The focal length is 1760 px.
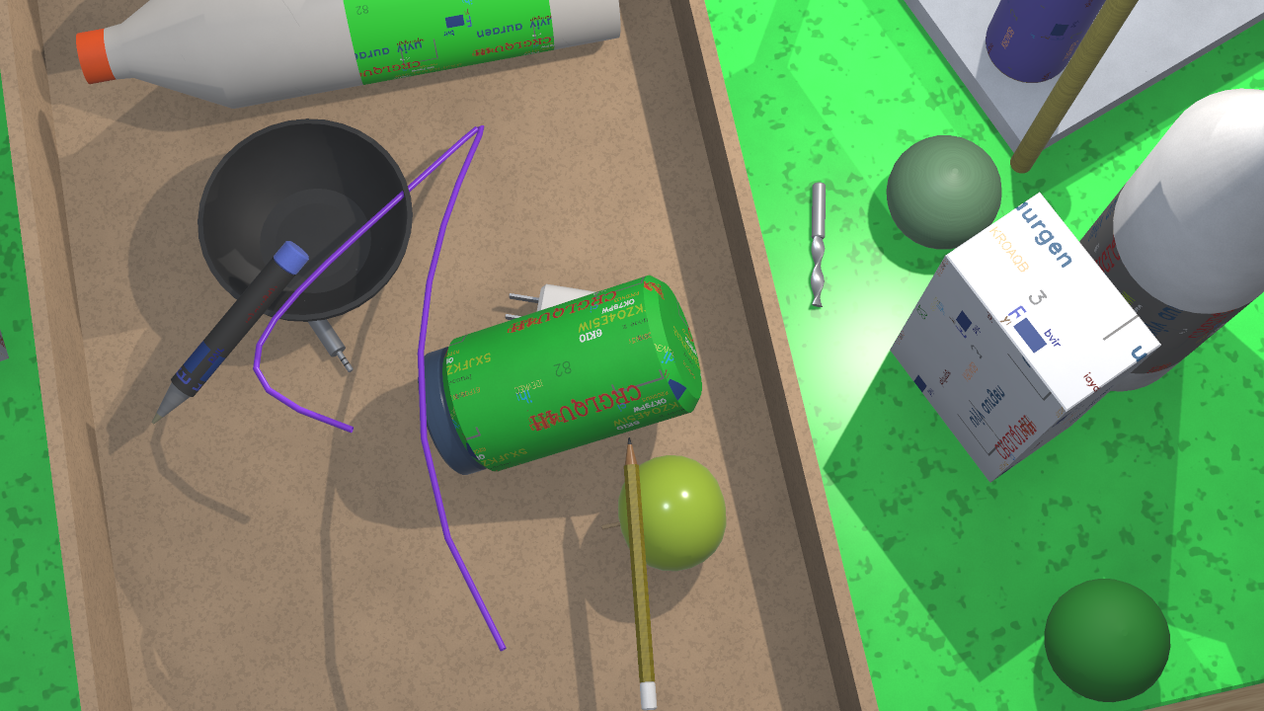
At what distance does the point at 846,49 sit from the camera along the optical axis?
109.2cm

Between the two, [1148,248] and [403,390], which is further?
[403,390]

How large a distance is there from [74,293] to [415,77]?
0.787 ft

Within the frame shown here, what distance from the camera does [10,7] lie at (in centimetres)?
101.1

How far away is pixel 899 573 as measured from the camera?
1003 mm

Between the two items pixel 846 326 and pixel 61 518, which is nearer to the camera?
pixel 61 518

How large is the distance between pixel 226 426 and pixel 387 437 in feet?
0.30

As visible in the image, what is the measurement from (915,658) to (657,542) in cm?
16.8

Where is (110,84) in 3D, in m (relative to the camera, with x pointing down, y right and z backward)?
(-0.165, -0.318, -1.071)

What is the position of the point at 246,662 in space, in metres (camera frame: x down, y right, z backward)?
(0.170, -0.214, -0.979)

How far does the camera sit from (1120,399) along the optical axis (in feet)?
3.39

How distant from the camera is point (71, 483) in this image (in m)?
0.94

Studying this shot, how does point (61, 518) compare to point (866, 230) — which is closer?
point (61, 518)

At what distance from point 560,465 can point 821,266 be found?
0.648 ft

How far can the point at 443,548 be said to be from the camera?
3.276 feet

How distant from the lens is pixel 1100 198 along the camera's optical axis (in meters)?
1.07

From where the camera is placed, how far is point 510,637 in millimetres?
986

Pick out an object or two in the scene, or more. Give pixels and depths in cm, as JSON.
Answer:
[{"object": "plug", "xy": [330, 341], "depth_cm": 102.0}]
